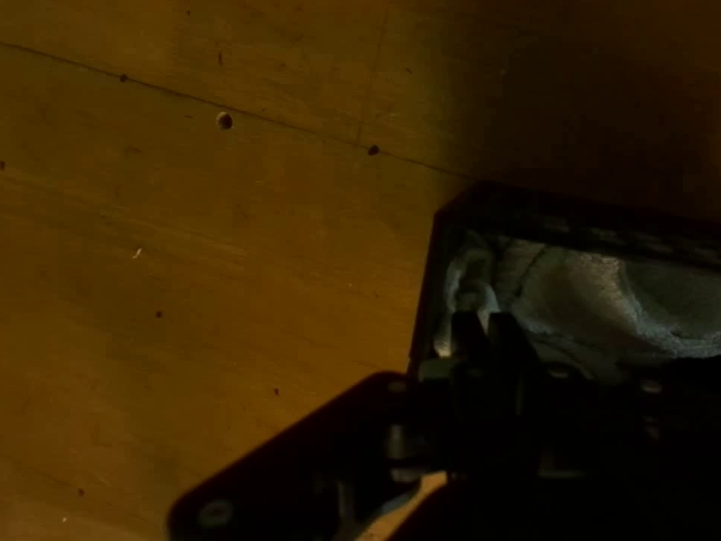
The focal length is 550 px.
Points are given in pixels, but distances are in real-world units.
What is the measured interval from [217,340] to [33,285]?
0.146 meters

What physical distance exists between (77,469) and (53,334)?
0.356 ft

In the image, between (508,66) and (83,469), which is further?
(83,469)

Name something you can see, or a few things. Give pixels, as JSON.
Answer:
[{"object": "whitish-grey towel", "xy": [577, 297]}]

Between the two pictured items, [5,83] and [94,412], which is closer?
[5,83]

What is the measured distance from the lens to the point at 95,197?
0.364m

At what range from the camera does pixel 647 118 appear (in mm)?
254

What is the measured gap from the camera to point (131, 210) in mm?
357

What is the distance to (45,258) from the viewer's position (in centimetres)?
38.8

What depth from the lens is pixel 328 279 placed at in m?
0.325

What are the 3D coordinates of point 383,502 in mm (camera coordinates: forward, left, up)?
(117, -5, -49)

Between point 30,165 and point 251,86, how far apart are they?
171 millimetres

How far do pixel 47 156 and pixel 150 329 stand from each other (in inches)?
5.10

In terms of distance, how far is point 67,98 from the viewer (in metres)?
0.352

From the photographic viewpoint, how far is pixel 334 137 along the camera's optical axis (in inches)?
11.99

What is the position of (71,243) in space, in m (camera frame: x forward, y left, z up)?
(0.379, 0.193, 0.018)

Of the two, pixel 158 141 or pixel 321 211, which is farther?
pixel 158 141

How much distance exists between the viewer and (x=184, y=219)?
0.347 metres
